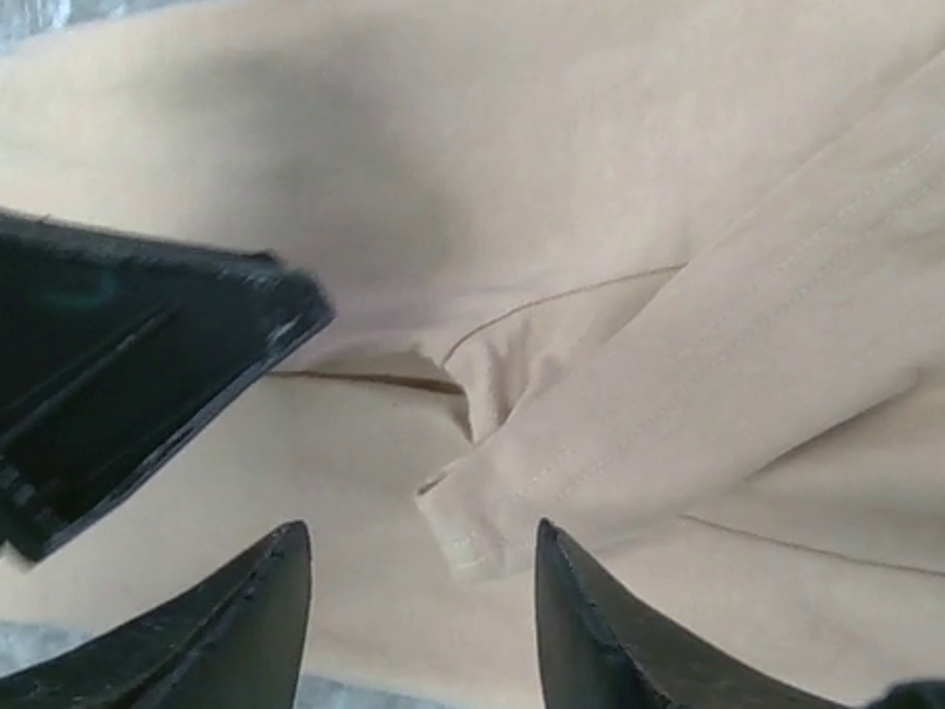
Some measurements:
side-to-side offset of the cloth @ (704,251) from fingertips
0.069m right
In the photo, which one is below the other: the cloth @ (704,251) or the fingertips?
the fingertips
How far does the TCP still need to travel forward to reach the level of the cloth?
approx. 0.090m
